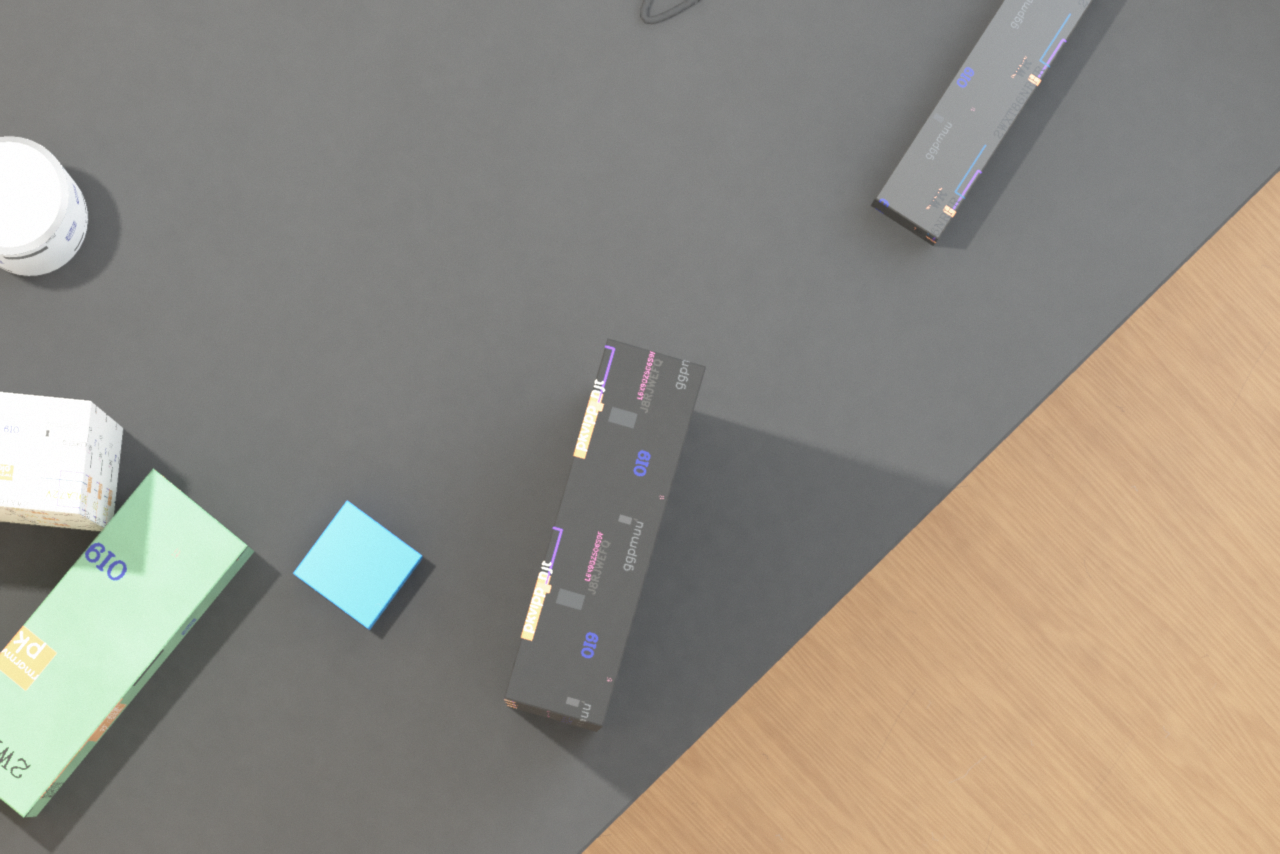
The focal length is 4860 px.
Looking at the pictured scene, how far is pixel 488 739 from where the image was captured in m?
2.79

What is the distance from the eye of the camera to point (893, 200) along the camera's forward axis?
2.78 metres

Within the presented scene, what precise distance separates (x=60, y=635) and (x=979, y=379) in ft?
1.80

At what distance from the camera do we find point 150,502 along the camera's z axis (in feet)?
8.96

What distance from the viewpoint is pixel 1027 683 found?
3.45m

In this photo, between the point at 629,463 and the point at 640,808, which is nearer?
the point at 629,463

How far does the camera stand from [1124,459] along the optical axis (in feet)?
11.37

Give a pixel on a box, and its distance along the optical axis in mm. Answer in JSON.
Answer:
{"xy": [106, 635], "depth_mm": 2725}

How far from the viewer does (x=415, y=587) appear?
2.80m

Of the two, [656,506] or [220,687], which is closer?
[656,506]

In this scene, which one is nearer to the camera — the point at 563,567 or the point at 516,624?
the point at 563,567

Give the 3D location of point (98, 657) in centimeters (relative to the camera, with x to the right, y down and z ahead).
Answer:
(-30.4, 12.9, 272.4)

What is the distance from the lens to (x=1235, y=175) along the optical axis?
111.25 inches

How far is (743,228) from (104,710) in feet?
1.52

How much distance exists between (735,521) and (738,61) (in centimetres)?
26.8

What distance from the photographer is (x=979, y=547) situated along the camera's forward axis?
136.15 inches

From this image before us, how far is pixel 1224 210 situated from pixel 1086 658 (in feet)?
2.28

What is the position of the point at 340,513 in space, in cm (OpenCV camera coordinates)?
(-17.1, 4.9, 277.5)
